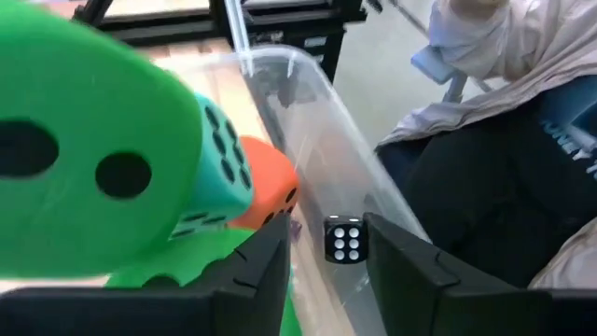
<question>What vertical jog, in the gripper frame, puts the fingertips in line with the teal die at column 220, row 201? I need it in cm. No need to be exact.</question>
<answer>The TCP, moving up or down in the gripper's own frame to center on the teal die at column 220, row 201, needs to go 2 cm down.</answer>
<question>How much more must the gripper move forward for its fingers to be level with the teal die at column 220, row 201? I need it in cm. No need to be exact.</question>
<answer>Moving straight along its axis, the tool tip reaches the level of the teal die at column 220, row 201 after 6 cm.</answer>
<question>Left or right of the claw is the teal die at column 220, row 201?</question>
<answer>To reach the teal die at column 220, row 201, the hand has to go left.</answer>
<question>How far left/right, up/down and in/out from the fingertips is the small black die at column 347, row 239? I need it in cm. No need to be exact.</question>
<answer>To land the fingertips on the small black die at column 347, row 239, translate the gripper 1 cm right, 0 cm down and 1 cm back.</answer>
